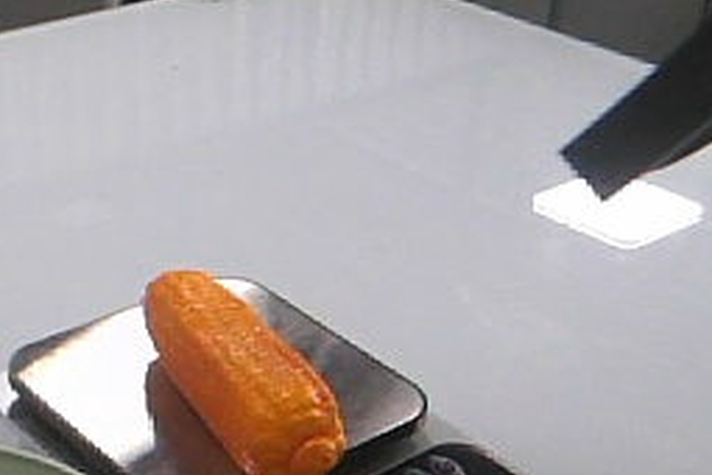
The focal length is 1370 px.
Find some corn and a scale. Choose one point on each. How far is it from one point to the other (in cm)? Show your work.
Corn: pixel (258, 392), depth ≈ 50.5 cm
Scale: pixel (96, 398), depth ≈ 56.4 cm
Offset in the image plane ≈ 6.6 cm
Depth offset = 56.4 - 50.5 = 5.9 cm
Straight-line distance = sqrt(offset in the image plane^2 + depth offset^2) = sqrt(6.6^2 + 5.9^2) = 8.9 cm
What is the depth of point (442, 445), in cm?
56.6
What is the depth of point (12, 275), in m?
0.73
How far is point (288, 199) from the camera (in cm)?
81.9
